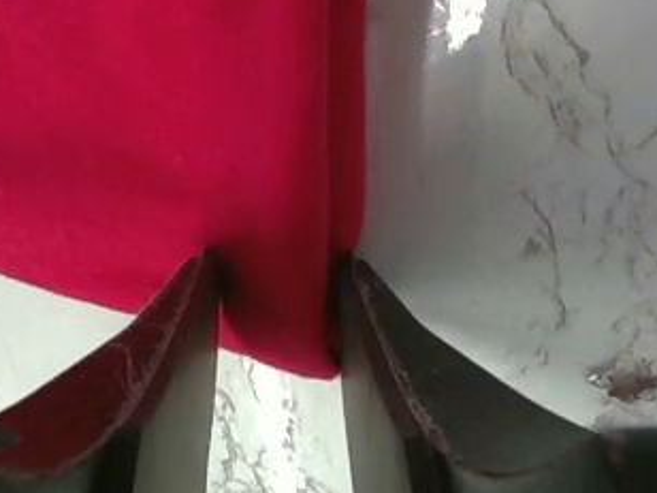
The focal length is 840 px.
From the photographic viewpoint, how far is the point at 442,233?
140 millimetres

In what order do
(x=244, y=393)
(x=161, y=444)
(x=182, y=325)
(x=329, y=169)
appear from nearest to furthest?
(x=161, y=444) < (x=182, y=325) < (x=329, y=169) < (x=244, y=393)

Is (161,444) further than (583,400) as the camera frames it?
No

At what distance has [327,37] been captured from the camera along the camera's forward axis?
0.123 metres

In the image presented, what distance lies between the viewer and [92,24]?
0.140m

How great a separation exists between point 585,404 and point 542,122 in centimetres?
5.0

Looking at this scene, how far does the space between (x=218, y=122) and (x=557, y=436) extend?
0.264 feet

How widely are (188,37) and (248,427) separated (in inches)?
3.75

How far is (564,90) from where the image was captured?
0.387 ft

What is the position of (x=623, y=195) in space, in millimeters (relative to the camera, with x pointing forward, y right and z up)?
(121, 42, 8)

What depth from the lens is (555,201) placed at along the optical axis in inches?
5.00

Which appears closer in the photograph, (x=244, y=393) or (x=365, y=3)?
(x=365, y=3)

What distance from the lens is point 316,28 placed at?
0.121m

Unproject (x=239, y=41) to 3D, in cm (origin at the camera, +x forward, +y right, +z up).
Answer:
(12.6, -1.4, 3.2)

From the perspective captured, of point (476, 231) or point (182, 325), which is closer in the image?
point (182, 325)

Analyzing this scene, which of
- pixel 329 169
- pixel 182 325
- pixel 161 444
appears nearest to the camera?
pixel 161 444

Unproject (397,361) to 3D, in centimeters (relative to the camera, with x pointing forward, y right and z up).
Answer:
(9.8, 0.8, -1.3)

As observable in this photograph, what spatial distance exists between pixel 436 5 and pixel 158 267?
2.87 inches

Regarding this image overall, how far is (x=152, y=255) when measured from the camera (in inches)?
6.21

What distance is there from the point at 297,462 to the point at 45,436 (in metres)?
0.118

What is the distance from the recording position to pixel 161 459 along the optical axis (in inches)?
3.25

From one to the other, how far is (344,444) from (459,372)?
0.087 metres

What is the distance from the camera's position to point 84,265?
16.7cm
